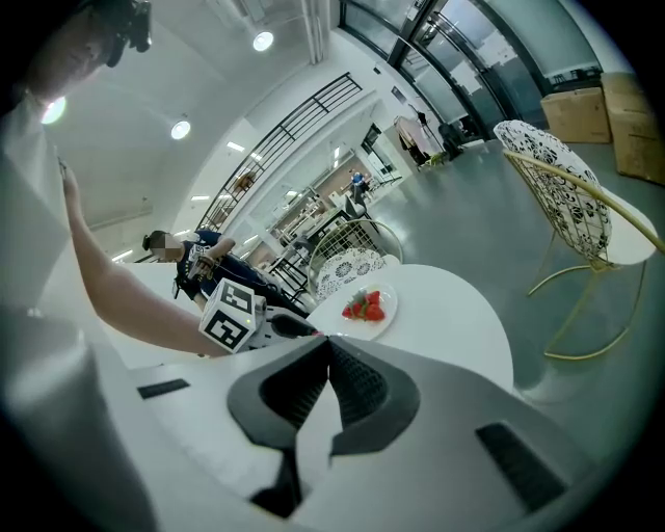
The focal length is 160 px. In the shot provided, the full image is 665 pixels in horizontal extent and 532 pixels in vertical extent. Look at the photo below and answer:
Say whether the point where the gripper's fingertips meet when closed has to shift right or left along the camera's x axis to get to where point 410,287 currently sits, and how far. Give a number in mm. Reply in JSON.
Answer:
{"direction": "right", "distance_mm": 158}

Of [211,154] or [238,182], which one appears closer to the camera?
[211,154]

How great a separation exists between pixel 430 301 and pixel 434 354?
3.50 inches

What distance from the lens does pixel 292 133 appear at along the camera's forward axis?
3.542 meters

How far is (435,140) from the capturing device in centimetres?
240.4

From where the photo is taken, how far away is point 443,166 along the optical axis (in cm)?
251.3

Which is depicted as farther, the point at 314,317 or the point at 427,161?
the point at 427,161

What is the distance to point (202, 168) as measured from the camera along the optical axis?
3.372m

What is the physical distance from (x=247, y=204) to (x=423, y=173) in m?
4.848

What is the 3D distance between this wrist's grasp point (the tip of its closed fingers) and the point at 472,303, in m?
0.207

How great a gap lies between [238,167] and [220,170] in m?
0.596

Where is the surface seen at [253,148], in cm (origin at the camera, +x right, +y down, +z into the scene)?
(-237.0, -347.4, 374.2)

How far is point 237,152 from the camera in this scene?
144.69 inches

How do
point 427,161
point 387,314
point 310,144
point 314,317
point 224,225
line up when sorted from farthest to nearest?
point 224,225 > point 310,144 > point 427,161 > point 314,317 > point 387,314

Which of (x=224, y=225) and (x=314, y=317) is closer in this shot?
(x=314, y=317)

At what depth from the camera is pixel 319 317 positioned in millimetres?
458

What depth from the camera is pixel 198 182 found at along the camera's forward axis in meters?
3.609

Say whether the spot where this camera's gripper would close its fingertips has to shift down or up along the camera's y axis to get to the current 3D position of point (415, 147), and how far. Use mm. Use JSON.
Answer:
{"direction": "up", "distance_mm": 2855}

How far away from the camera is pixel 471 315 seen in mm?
161

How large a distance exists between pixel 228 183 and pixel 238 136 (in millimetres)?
1476

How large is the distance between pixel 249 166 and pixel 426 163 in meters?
4.895

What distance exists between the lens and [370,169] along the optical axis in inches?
191.72

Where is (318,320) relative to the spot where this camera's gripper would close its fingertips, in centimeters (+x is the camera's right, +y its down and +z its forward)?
(-3.5, 11.3, 34.3)

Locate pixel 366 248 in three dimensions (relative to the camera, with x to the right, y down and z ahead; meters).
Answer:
(0.188, -0.090, 0.869)

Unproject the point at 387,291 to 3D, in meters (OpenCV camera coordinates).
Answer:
(0.113, 0.056, 0.315)

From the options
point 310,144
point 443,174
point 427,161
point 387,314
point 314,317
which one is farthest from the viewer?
point 310,144

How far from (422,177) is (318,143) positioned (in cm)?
275.2
